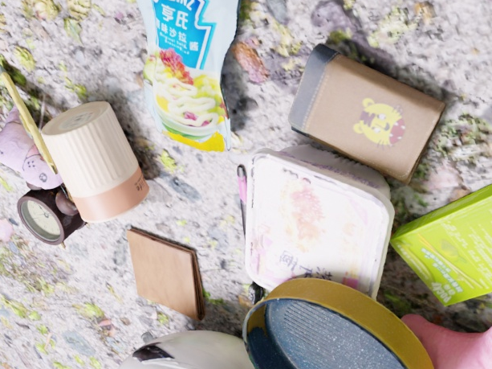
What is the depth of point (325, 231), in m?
0.657
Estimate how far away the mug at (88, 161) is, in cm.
80.5
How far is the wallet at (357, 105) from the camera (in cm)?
60.3
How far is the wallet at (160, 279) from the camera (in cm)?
92.1
